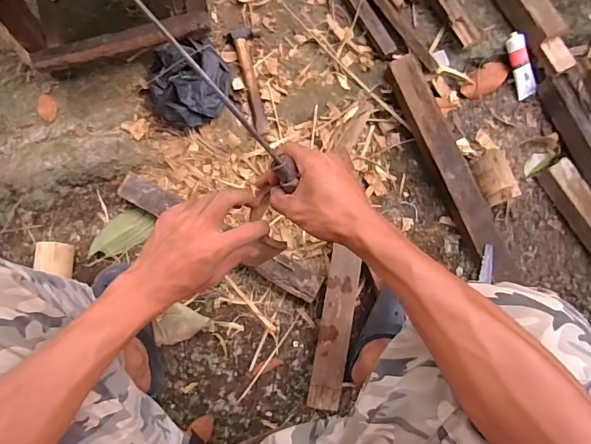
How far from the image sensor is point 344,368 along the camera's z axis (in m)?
0.785

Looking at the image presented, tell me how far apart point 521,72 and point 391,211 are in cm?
42.9

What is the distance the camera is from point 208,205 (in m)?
0.398

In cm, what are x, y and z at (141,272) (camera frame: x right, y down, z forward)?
(-15.3, 5.0, 38.8)

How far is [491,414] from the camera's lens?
0.304 m

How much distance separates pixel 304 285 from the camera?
0.824 m

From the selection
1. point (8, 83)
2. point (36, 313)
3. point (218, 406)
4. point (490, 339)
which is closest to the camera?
point (490, 339)

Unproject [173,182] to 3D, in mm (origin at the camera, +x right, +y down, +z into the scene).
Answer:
(-269, -82, 888)

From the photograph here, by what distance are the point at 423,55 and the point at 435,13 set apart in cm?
11.2

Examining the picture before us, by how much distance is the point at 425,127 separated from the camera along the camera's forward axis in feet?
2.970

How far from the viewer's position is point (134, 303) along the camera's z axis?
36.7cm

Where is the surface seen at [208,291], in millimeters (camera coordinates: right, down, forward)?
(-185, 148, 839)

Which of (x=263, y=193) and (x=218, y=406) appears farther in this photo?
(x=218, y=406)

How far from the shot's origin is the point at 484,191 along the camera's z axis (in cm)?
88.0

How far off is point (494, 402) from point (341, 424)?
0.771 feet

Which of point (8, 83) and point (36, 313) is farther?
point (8, 83)

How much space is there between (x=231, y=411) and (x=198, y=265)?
525 millimetres

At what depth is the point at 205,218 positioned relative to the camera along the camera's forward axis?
39.5 cm

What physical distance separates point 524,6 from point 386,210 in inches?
19.92

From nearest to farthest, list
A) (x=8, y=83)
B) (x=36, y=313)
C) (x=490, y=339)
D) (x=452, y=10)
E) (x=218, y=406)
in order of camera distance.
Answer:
(x=490, y=339), (x=36, y=313), (x=218, y=406), (x=8, y=83), (x=452, y=10)

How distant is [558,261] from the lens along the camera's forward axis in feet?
3.072

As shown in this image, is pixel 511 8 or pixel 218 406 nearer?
pixel 218 406

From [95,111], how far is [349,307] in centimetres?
68.0
